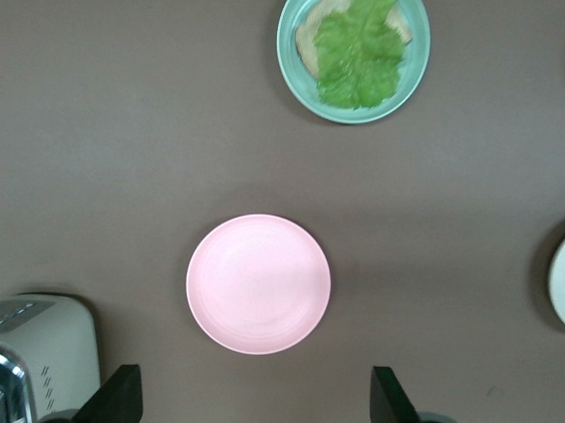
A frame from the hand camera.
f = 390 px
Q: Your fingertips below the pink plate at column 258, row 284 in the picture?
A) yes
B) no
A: A)
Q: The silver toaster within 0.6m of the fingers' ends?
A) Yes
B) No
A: A)
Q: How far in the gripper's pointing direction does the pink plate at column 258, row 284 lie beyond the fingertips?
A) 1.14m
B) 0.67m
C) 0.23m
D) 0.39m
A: D)
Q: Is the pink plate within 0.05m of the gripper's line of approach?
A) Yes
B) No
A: A)
